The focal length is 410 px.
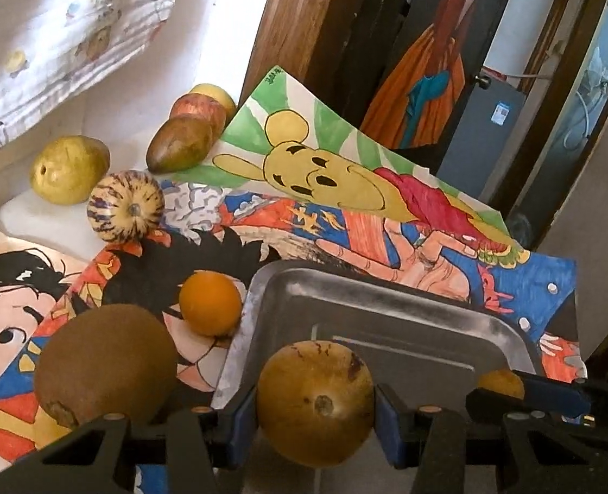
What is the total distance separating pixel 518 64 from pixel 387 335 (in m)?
2.34

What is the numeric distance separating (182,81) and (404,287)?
381 mm

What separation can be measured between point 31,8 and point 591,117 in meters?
2.56

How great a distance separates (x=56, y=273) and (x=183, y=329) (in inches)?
3.67

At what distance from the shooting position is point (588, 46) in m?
1.62

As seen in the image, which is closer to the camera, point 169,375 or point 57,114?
point 169,375

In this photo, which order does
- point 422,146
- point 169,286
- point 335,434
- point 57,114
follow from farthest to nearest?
1. point 422,146
2. point 57,114
3. point 169,286
4. point 335,434

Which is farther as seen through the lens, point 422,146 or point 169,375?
point 422,146

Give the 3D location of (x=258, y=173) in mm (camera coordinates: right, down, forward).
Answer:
(-48, -78, 418)

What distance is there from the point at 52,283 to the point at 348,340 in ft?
0.61

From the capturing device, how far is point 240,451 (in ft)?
0.33

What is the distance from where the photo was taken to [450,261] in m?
0.31

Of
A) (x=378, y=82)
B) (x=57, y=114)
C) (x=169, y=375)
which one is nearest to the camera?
(x=169, y=375)

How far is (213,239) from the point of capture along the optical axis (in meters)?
0.30

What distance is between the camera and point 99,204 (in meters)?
0.23

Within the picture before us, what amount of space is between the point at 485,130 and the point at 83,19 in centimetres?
178.2

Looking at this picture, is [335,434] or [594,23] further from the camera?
[594,23]

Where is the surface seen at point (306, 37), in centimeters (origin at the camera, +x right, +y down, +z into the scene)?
(0.1, -26.7, 46.2)

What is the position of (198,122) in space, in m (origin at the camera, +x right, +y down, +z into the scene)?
(-0.101, -0.121, 0.368)

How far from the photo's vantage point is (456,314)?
275mm

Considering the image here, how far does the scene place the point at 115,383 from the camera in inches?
5.24

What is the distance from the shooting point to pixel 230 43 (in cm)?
48.3

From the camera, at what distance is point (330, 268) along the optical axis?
0.913 ft
